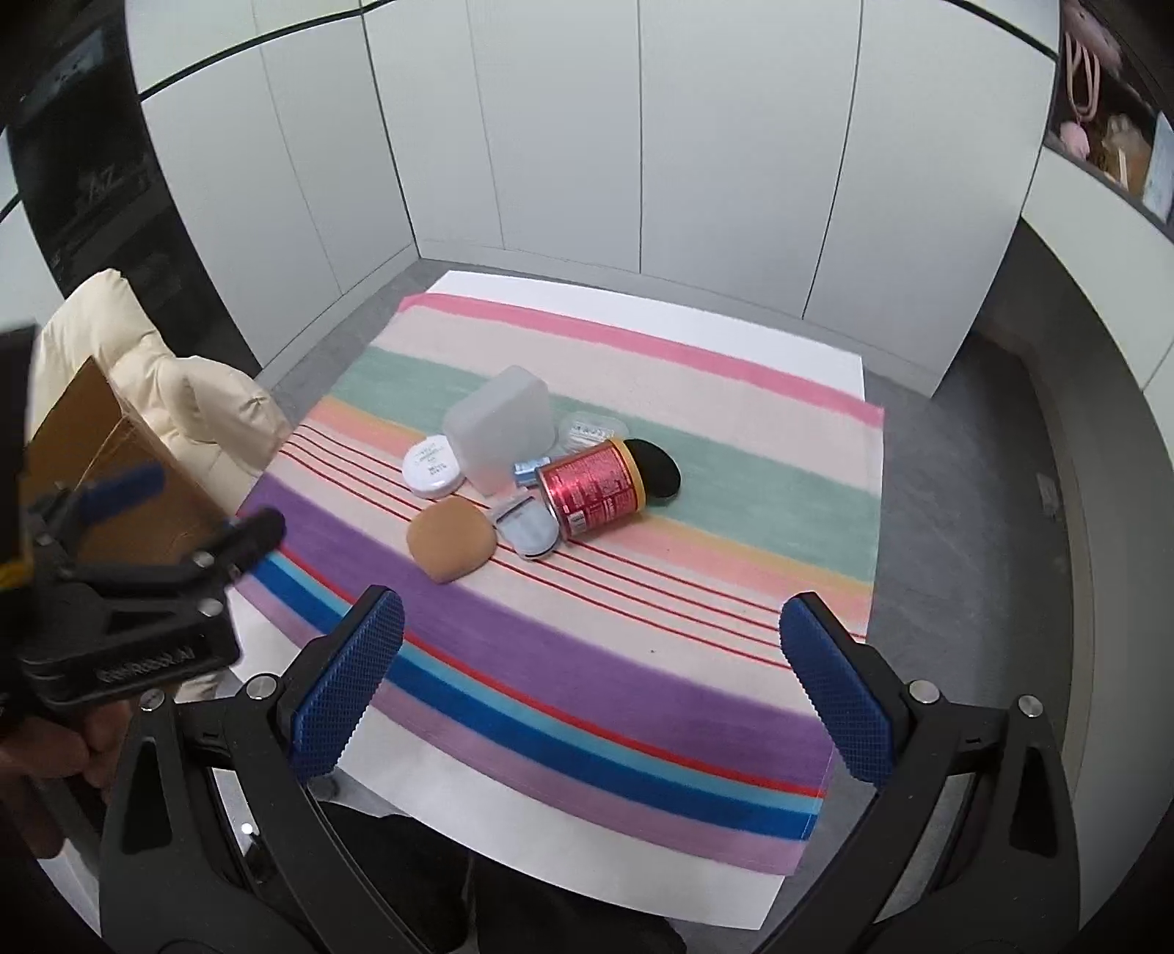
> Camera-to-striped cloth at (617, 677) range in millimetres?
268 mm
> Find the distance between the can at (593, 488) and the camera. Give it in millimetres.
296 mm
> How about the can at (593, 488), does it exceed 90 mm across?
nope
